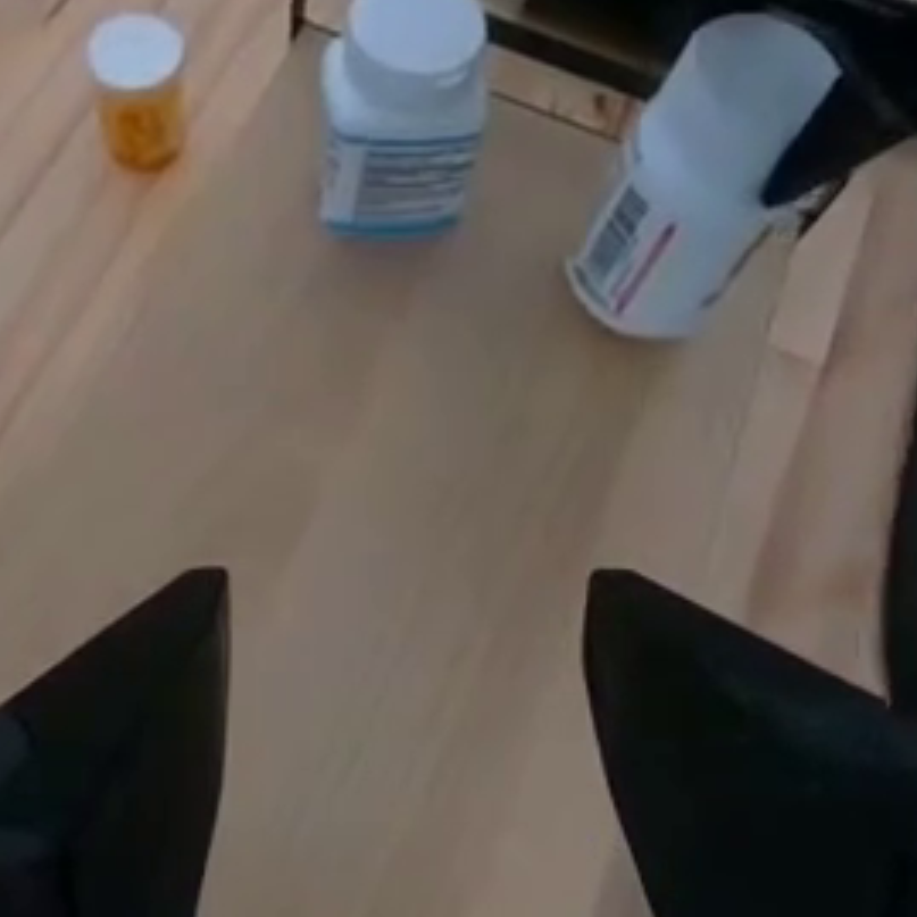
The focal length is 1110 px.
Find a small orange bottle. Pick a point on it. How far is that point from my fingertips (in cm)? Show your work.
Where the fingertips would meet: pixel (423, 629), depth ≈ 11.0 cm
Small orange bottle: pixel (131, 90), depth ≈ 50.5 cm
Ahead = object depth - fingertip depth = 50.5 - 11.0 = 39.5 cm
Right of the fingertips ≈ -9.7 cm
Down from the fingertips ≈ -17.8 cm
Distance = sqrt(ahead^2 + right^2 + down^2) = sqrt(39.5^2 + (-9.7)^2 + (-17.8)^2) = 44.4 cm
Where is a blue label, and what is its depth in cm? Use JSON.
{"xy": [400, 103], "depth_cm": 31.9}
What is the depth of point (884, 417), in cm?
53.4
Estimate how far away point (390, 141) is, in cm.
32.9
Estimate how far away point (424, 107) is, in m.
0.32
